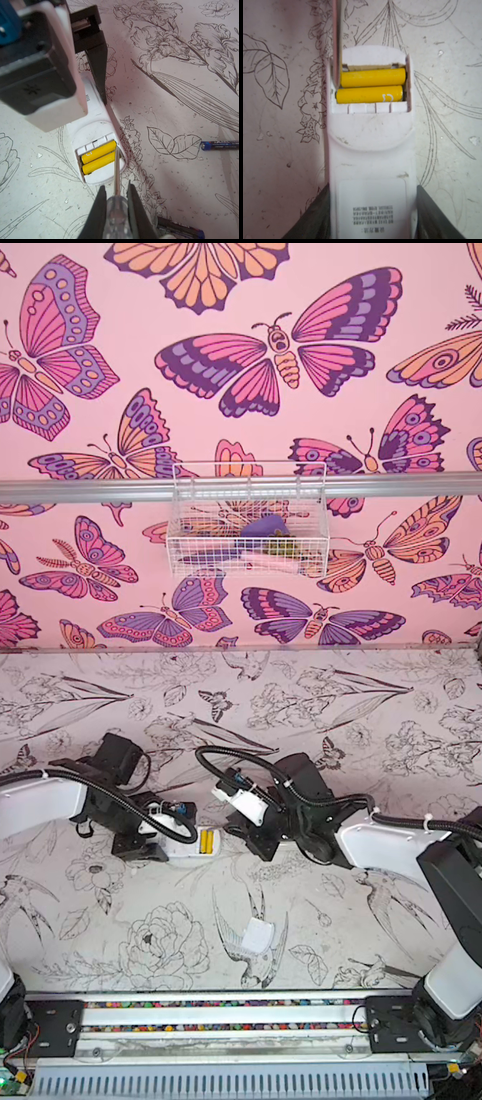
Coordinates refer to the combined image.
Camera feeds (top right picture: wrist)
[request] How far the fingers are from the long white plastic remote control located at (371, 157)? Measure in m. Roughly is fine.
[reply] Approximately 0.03 metres.
